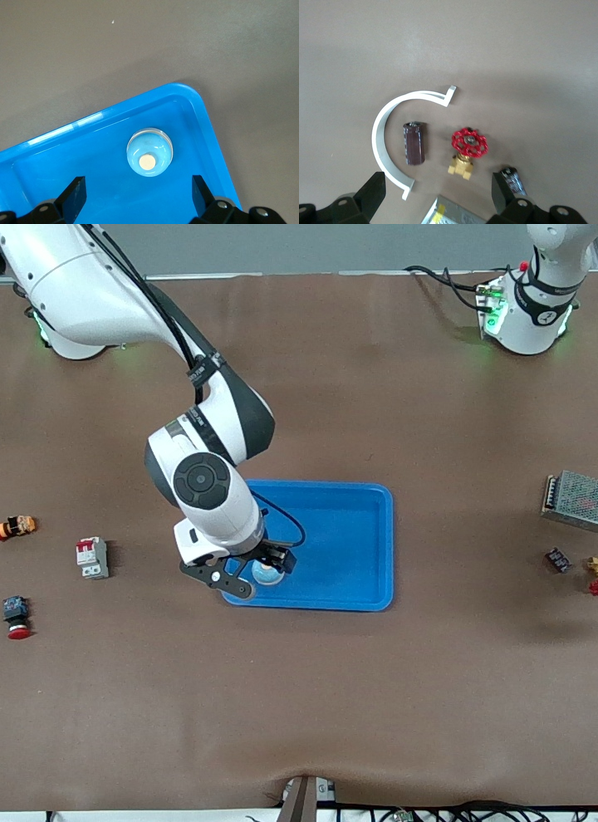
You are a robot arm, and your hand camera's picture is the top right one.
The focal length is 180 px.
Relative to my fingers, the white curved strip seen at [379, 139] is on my left.
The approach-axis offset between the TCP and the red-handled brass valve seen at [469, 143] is 8 cm.
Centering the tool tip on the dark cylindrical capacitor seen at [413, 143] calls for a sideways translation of 4 cm to the left.
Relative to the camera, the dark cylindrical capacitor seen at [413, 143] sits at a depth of 27 cm.
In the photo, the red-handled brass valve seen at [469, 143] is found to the right of the gripper.
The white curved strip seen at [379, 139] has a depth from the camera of 29 cm.
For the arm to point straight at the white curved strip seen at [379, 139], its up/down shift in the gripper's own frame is 1 cm up.
